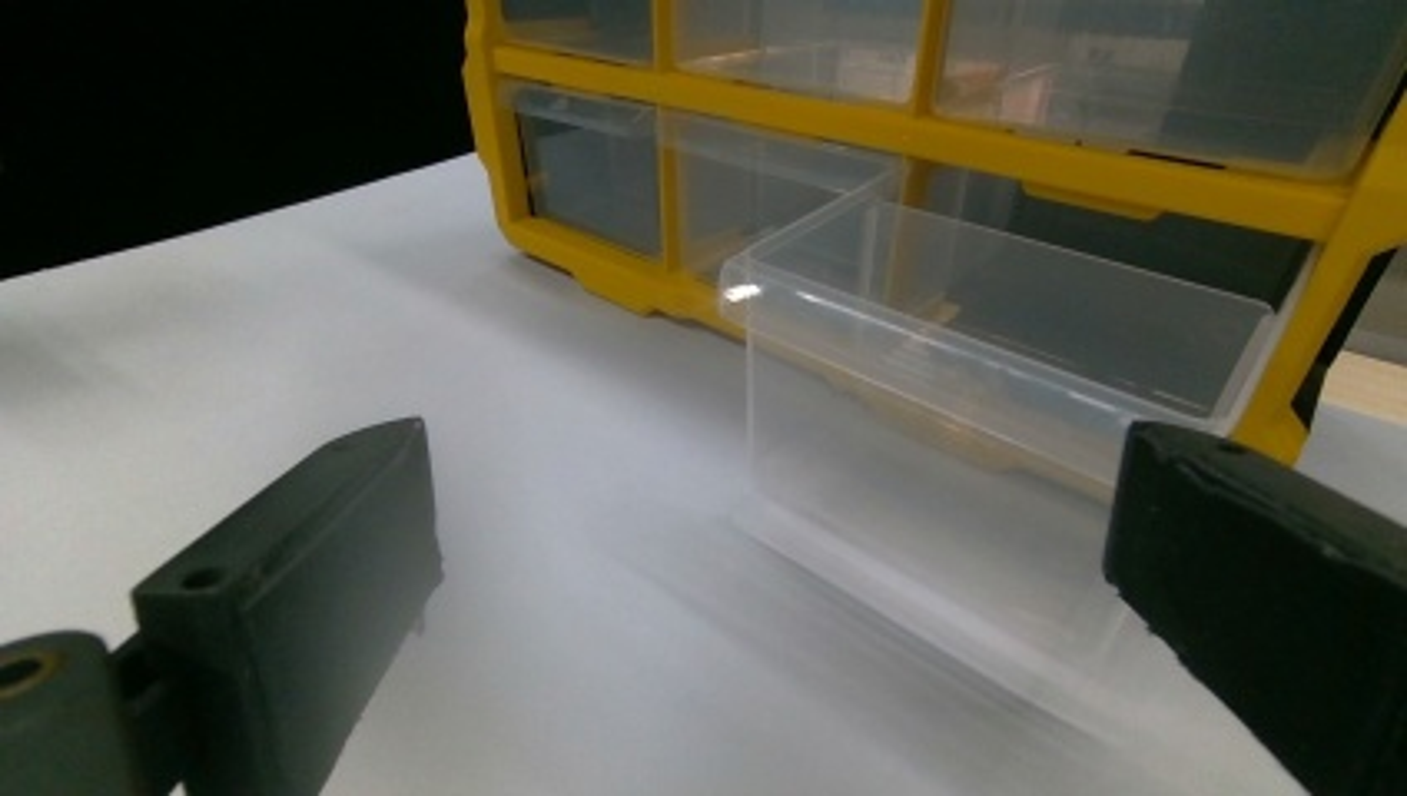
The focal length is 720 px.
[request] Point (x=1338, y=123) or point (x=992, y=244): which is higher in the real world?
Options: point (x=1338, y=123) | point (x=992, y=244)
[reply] point (x=1338, y=123)
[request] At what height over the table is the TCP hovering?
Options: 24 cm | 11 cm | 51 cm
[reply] 11 cm
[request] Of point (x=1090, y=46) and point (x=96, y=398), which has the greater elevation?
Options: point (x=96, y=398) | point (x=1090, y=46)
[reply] point (x=1090, y=46)
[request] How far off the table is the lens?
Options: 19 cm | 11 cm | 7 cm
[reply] 19 cm
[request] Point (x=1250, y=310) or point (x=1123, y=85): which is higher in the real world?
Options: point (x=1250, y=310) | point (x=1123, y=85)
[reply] point (x=1123, y=85)
